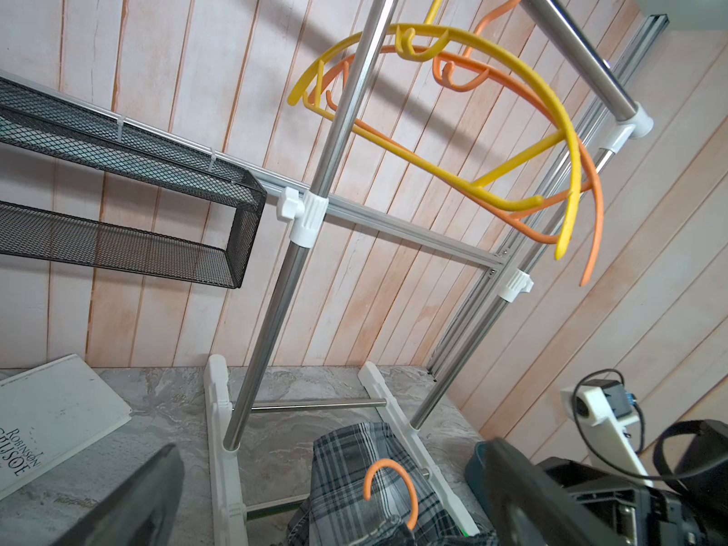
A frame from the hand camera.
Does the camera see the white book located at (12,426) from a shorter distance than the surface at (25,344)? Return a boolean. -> True
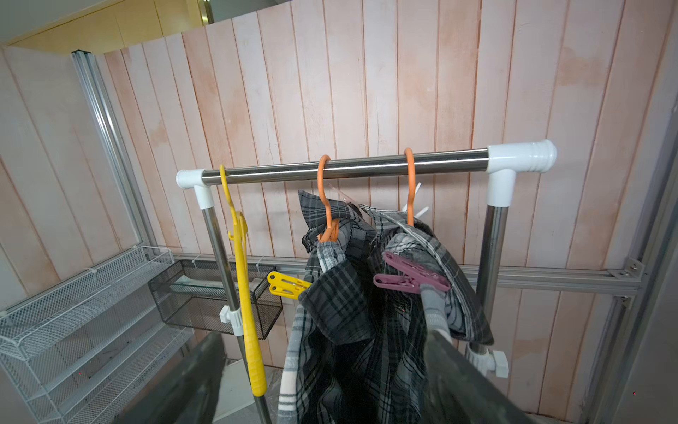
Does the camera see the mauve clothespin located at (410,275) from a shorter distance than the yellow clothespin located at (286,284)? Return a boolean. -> True
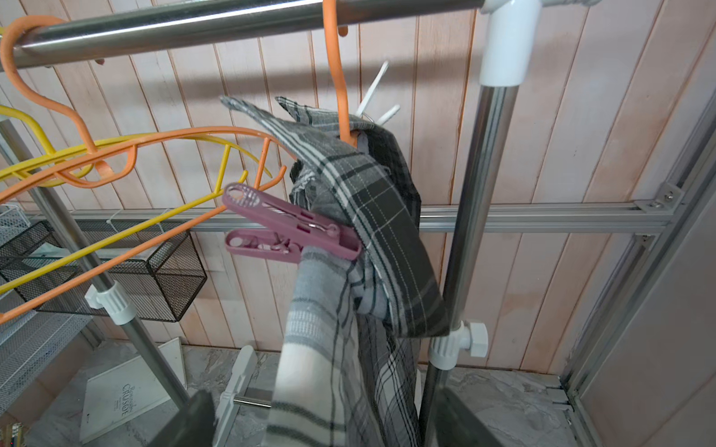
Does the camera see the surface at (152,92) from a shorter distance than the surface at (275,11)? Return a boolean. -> False
